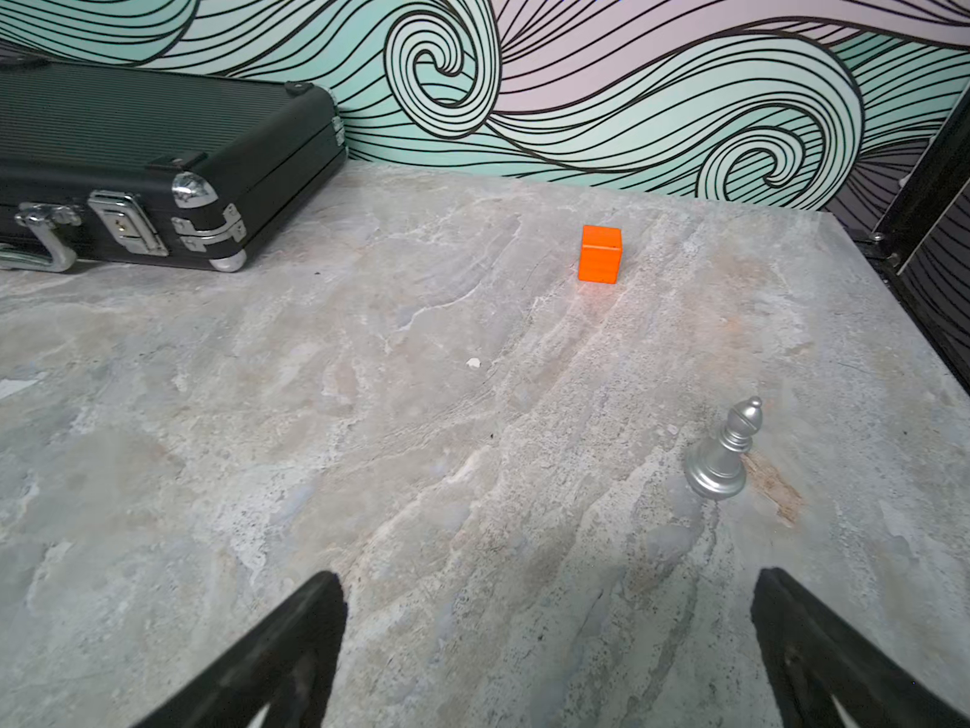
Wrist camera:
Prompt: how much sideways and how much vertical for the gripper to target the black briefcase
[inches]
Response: 10.9 in to the left / 3.0 in up

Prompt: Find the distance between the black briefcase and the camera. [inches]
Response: 10.2 in

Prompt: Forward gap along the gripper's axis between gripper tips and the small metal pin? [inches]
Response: 3.7 in

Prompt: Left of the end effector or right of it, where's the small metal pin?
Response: Right

